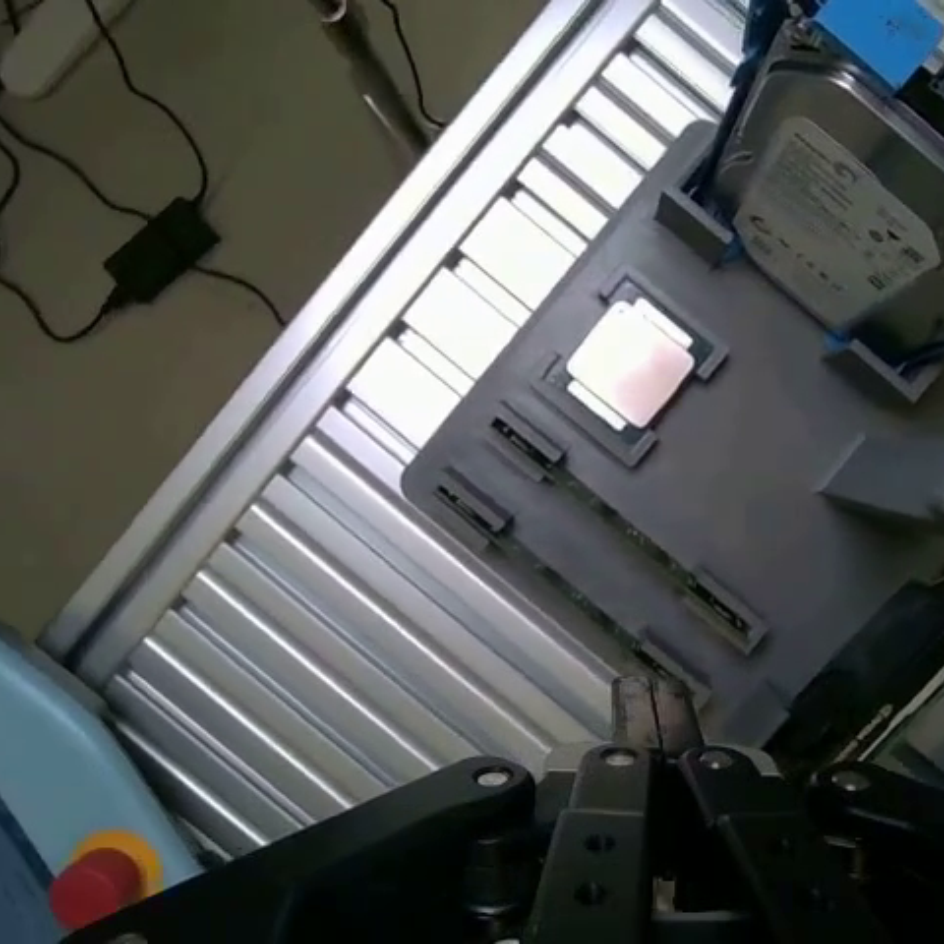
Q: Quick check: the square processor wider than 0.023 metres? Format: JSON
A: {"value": true}
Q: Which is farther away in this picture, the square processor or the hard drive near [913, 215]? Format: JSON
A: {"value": "square processor"}
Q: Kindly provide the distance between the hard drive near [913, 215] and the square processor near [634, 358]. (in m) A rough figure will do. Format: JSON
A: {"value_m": 0.13}
